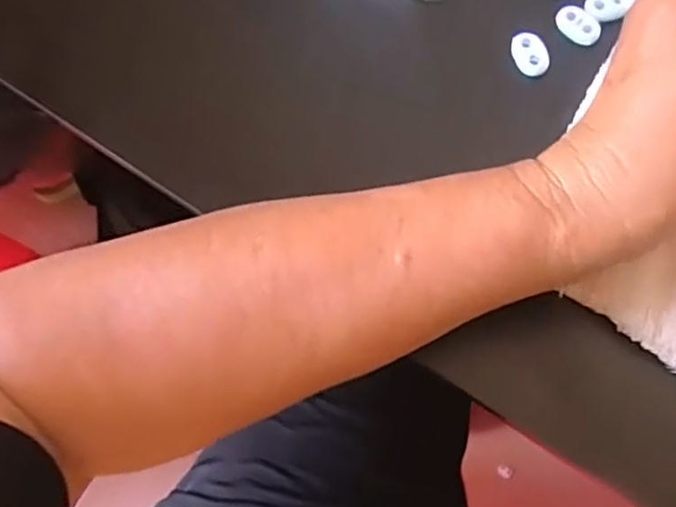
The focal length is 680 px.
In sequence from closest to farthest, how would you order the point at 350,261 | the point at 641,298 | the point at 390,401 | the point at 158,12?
1. the point at 350,261
2. the point at 641,298
3. the point at 158,12
4. the point at 390,401

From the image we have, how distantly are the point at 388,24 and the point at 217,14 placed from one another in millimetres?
89

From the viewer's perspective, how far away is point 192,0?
13.81 inches

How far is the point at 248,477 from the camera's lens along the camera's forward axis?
445mm

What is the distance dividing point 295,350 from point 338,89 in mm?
167

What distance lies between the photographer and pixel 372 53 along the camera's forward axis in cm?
34.7

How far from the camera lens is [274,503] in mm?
433

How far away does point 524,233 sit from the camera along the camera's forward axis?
0.21m

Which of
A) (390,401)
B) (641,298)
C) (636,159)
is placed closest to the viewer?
(636,159)

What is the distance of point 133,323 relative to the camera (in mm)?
242

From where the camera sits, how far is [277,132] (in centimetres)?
35.7

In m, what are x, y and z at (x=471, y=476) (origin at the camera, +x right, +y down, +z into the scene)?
(0.189, 0.309, 0.975)

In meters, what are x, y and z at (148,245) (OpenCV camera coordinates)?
(-0.066, -0.004, 0.253)

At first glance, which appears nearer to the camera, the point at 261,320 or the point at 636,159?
the point at 636,159

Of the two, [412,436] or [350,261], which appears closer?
[350,261]

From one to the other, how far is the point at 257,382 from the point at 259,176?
0.481 feet

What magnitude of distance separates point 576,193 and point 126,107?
0.746ft

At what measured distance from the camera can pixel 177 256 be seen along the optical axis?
0.805ft

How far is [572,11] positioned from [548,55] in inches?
1.11

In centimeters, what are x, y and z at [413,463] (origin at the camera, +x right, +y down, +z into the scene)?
(5.5, 14.6, 49.5)

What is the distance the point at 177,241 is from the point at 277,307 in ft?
0.15

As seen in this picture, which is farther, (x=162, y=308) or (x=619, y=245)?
(x=162, y=308)

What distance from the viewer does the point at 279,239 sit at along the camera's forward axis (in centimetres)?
23.7
